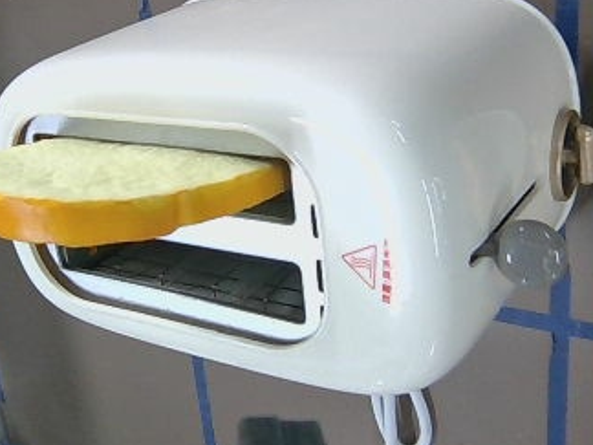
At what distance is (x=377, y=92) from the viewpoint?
0.281 m

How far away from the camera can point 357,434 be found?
0.565 meters

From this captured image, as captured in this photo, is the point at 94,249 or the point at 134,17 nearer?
the point at 94,249

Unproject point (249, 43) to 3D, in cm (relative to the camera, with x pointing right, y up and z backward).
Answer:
(-1.8, 7.1, -33.1)

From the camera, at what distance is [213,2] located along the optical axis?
43.8 centimetres

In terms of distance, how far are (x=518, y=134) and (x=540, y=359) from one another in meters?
0.185

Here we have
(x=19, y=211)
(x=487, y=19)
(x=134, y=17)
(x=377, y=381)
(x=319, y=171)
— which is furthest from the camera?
(x=134, y=17)

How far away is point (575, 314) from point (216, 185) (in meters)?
0.242

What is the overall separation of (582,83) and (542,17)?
40mm

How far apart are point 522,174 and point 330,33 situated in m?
0.091

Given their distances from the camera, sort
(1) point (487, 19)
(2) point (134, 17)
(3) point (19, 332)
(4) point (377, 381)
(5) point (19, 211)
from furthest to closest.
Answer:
(3) point (19, 332) > (2) point (134, 17) > (1) point (487, 19) > (4) point (377, 381) > (5) point (19, 211)

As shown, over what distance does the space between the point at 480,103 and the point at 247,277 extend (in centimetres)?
12.6

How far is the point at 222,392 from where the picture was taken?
0.617 m

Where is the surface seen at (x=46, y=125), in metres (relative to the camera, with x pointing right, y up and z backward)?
(-0.108, 0.042, -0.356)

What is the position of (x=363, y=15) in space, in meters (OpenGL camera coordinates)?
(0.029, 0.089, -0.363)

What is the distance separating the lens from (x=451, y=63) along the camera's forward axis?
0.310 metres

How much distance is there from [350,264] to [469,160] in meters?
0.054

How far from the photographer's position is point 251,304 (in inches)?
13.95

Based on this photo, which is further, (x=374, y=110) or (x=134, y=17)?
(x=134, y=17)

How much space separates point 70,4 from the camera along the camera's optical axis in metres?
0.536

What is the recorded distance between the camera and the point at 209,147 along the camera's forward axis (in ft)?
1.037

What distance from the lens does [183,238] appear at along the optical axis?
13.36 inches

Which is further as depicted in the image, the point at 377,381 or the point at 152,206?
the point at 377,381
